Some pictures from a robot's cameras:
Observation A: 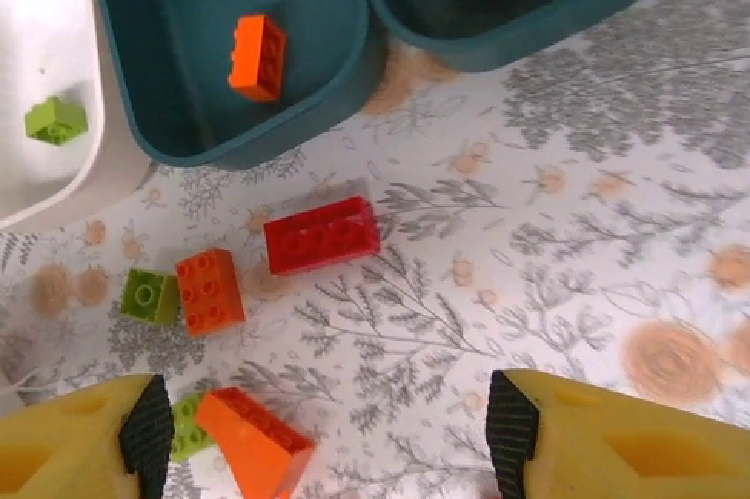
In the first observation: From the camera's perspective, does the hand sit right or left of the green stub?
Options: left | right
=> right
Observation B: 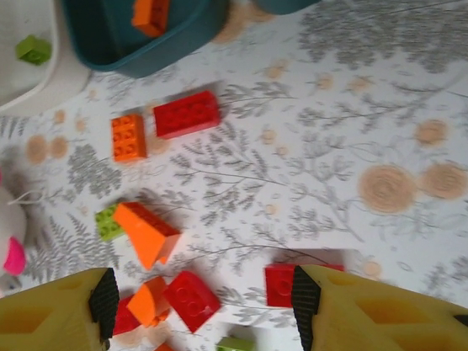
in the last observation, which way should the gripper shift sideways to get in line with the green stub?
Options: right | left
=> left
